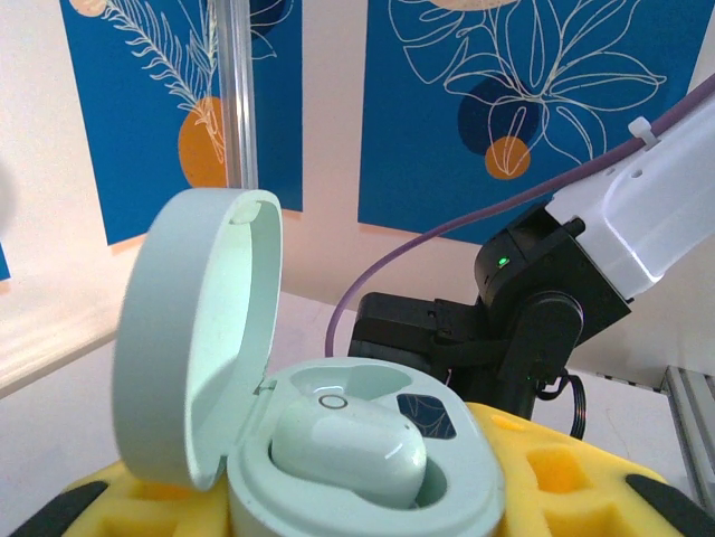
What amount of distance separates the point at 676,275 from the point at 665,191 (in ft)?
1.495

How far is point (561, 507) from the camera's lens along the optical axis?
0.202 feet

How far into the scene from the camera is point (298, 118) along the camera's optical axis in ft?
2.432

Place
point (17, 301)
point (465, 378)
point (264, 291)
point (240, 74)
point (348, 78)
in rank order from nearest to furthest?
point (264, 291) → point (465, 378) → point (17, 301) → point (348, 78) → point (240, 74)

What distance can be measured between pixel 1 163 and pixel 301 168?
41.8cm

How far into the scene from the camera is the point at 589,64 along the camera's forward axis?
54.1 centimetres

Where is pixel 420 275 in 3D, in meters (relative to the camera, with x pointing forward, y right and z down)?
(0.739, 0.104, 0.016)

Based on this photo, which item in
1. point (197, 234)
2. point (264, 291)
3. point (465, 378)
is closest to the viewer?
point (197, 234)

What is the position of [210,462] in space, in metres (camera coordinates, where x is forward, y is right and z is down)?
(0.068, -0.023, 0.031)

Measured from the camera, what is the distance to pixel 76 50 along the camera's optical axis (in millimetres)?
522

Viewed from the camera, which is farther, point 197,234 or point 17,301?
point 17,301

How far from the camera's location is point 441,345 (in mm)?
257

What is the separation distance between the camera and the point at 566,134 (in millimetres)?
577

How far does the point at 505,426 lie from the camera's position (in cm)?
8.4

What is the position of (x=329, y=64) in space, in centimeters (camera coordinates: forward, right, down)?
(68.8, -4.7, -31.7)

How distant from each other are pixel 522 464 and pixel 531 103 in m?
0.605

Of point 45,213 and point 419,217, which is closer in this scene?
point 45,213

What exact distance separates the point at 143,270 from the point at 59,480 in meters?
0.469

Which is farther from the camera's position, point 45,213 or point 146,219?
point 146,219

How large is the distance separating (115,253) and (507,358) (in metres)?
0.580

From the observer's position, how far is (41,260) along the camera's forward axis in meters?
0.532

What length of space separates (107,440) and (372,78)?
1.914ft

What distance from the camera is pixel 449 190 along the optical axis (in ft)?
2.197
